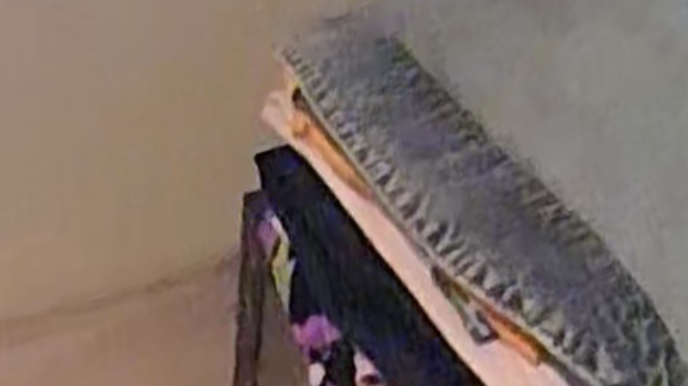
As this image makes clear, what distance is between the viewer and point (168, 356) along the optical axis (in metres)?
1.108

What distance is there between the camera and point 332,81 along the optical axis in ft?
2.161

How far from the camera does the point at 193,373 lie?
112.4 centimetres

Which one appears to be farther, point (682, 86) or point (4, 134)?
point (4, 134)

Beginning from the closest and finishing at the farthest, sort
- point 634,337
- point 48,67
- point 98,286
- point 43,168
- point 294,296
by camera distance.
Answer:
point 634,337 → point 294,296 → point 48,67 → point 43,168 → point 98,286

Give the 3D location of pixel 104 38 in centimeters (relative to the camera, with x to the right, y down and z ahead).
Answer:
(-15.4, -10.0, 82.7)

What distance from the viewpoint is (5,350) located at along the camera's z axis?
42.02 inches

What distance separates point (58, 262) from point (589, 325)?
588mm

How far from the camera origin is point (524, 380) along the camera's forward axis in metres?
0.557

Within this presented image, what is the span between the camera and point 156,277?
1049mm

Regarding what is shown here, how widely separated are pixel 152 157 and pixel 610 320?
1.636 feet

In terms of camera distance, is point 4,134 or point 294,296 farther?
point 4,134

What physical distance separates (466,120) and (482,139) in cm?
1.4

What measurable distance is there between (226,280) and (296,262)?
12.44 inches

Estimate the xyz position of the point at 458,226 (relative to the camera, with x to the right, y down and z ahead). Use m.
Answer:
(0.051, 0.015, 0.565)

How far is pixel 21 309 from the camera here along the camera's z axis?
1.038 m

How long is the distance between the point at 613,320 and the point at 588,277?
0.023 m

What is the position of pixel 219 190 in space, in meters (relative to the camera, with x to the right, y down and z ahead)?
(-0.096, -0.002, 0.987)

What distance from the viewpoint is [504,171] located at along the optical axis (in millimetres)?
579

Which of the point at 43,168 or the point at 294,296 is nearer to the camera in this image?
the point at 294,296

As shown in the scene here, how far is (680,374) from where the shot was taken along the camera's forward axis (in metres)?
0.522

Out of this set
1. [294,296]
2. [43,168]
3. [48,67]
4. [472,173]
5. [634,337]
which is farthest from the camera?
[43,168]

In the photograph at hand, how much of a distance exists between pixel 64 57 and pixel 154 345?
0.339 m
